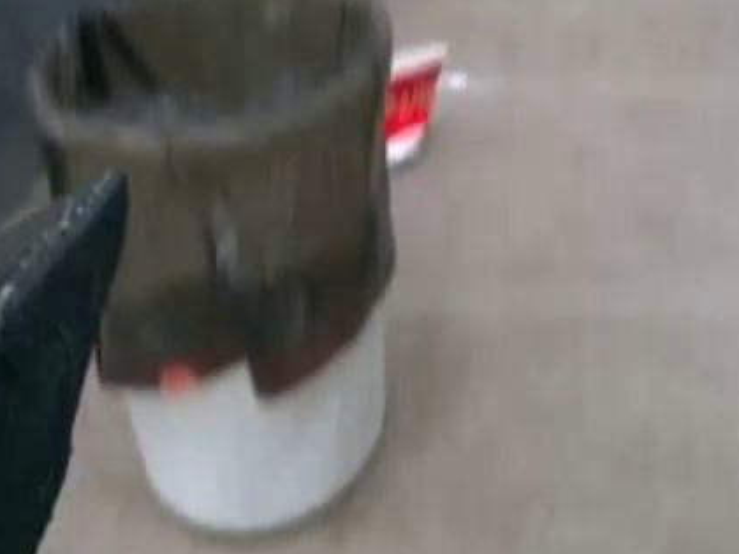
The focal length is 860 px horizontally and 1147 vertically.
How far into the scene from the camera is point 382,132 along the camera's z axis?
564 millimetres

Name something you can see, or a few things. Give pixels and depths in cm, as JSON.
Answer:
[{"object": "trash can", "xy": [247, 247], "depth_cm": 50.2}, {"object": "cup", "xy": [412, 99], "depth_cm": 98.7}]

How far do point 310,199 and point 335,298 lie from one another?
0.189 ft

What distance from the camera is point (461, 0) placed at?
135.6cm

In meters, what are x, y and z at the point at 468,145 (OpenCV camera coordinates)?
(0.118, -0.116, 1.005)

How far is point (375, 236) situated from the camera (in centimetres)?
57.9

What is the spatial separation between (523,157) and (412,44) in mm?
331

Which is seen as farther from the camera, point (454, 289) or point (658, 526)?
point (454, 289)

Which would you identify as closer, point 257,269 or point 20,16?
point 257,269

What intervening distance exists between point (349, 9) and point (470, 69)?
21.99 inches

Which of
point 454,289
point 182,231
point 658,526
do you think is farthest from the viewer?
point 454,289

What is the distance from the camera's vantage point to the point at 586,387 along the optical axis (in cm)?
68.6

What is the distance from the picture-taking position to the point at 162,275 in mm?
507

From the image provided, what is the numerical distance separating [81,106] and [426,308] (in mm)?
327

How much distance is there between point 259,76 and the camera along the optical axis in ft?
2.242

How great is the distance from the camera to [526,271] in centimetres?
80.9

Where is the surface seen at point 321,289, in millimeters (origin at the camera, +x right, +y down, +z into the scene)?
(-29, 5, 535)

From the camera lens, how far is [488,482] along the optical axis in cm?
62.4
